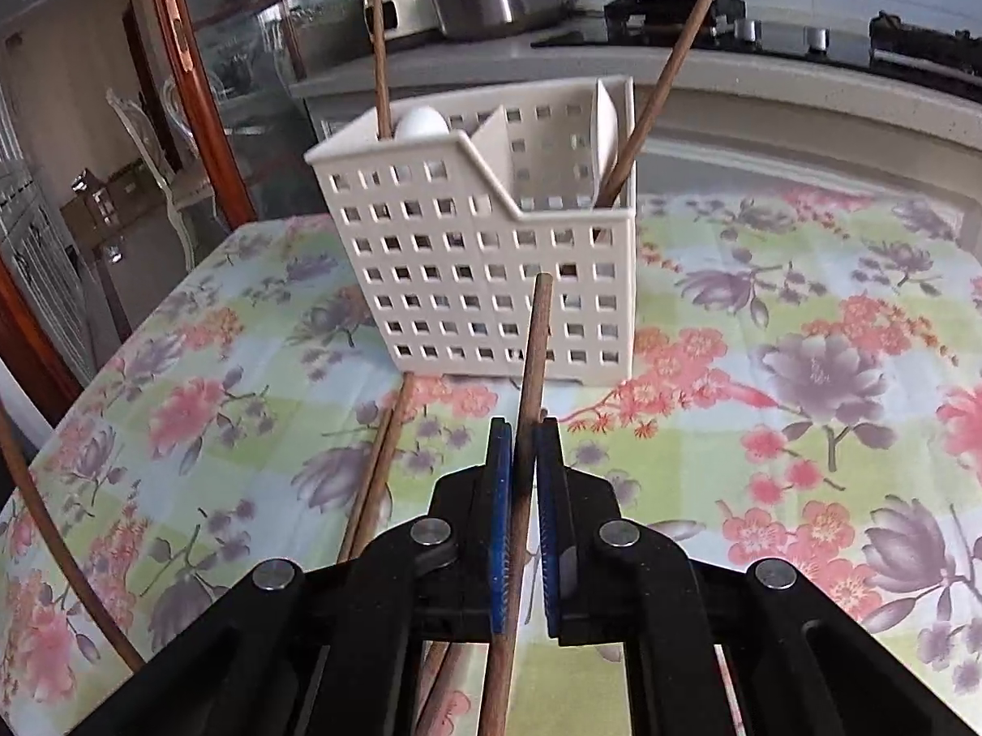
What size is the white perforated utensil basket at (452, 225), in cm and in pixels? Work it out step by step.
Actual size ~ 16.2 cm
Edge pixels: (469, 90), (472, 375)
Size in pixels = sqrt((472 - 469)**2 + (375 - 90)**2) = 285 px
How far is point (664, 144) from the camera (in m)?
0.650
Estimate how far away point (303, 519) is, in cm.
22.6
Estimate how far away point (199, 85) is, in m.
1.014
